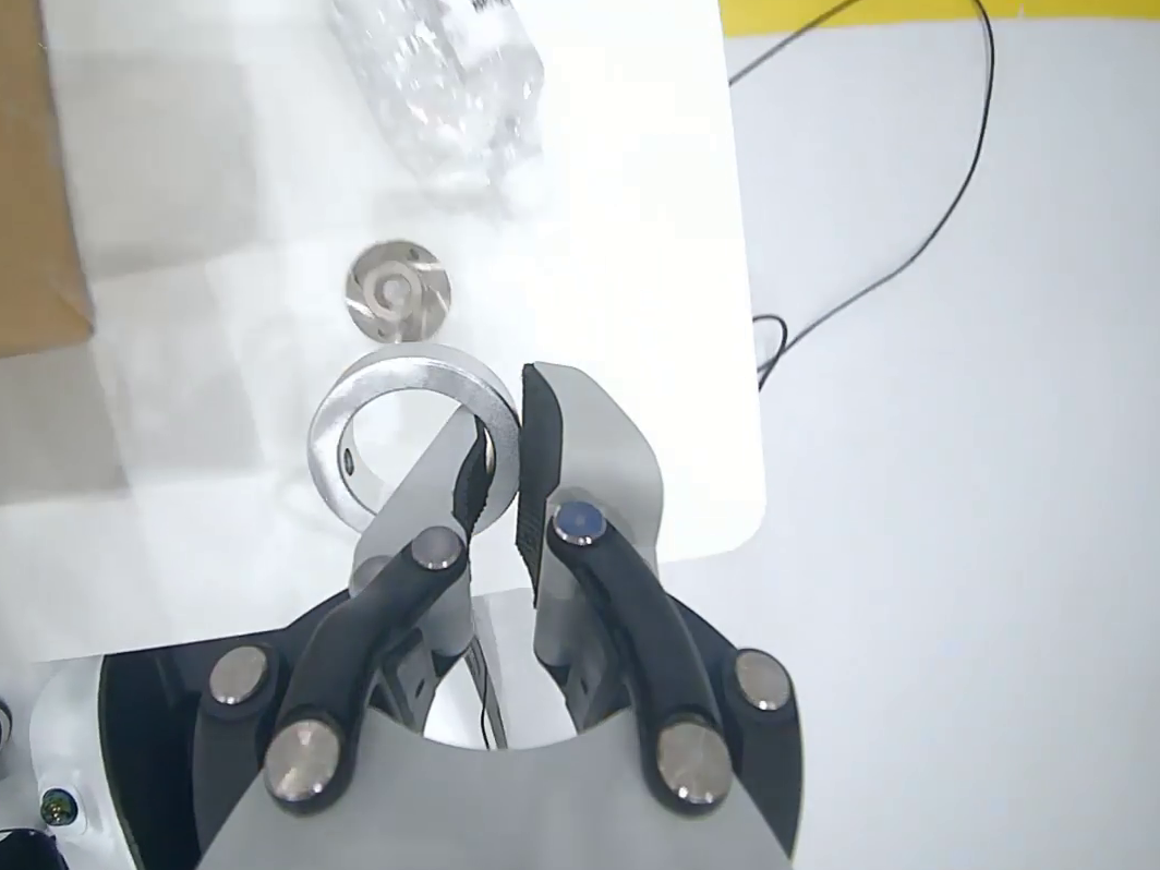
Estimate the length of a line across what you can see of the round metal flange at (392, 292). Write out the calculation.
Physical span: about 5.6 cm
Edges: (346, 292), (450, 292)
Span in pixels = 450 - 346 = 104 px
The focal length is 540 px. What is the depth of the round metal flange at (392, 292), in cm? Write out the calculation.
Distance from the camera = focal length * physical span / span in pixels = 540 * 5.6 / 104 = 29.1 cm
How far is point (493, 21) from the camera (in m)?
0.231
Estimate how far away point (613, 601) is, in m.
0.076
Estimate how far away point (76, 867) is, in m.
0.599
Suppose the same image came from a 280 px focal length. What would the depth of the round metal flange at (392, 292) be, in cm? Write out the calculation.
Distance from the camera = focal length * physical span / span in pixels = 280 * 5.6 / 104 = 15.1 cm
